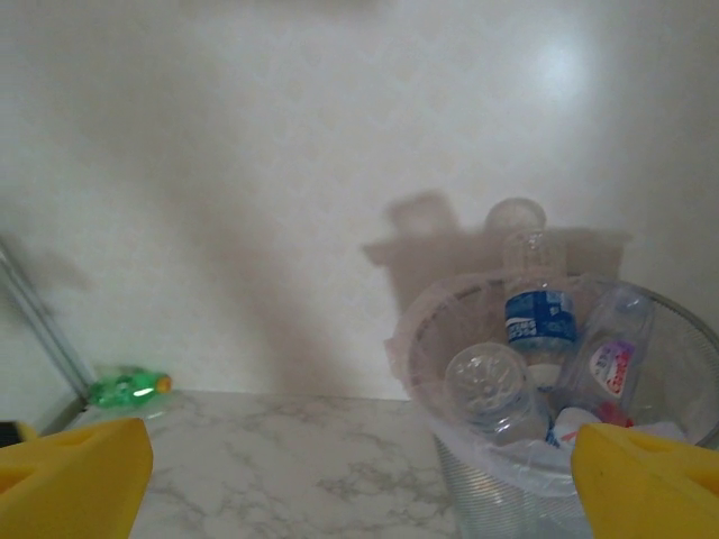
<question>What's the distance from the claw tips to the bin at [506, 472], in inches? Format: JSON</question>
<answer>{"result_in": 9.7}</answer>
